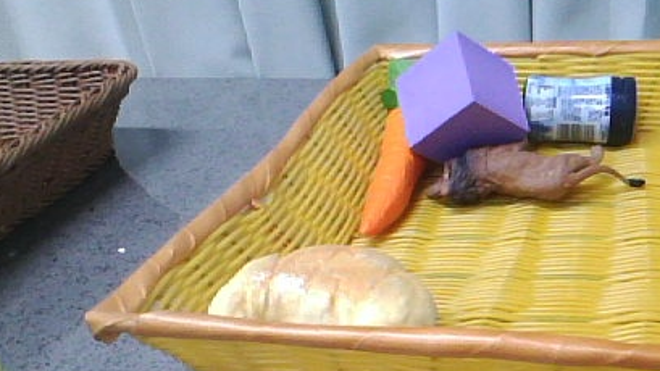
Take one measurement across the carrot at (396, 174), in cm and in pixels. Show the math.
Real size: about 2.8 cm
Edges: (374, 169), (416, 180)
Apparent size = sqrt((416 - 374)^2 + (180 - 169)^2) = 43 px
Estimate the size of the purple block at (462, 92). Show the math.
Real size: about 7.9 cm
Edges: (403, 109), (515, 78)
Apparent size = sqrt((515 - 403)^2 + (109 - 78)^2) = 116 px
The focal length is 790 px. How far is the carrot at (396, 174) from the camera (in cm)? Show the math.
Distance from the camera = focal length * real size / apparent size = 790 * 2.8 / 43 = 51.4 cm
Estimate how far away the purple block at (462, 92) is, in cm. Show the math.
Distance from the camera = focal length * real size / apparent size = 790 * 7.9 / 116 = 53.8 cm
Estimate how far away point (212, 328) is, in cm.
29.3
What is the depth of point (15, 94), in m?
0.661
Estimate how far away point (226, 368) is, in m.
0.321
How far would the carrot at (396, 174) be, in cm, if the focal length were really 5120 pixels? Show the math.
Distance from the camera = focal length * real size / apparent size = 5120 * 2.8 / 43 = 333.4 cm
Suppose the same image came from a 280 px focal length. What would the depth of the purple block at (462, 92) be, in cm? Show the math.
Distance from the camera = focal length * real size / apparent size = 280 * 7.9 / 116 = 19.1 cm
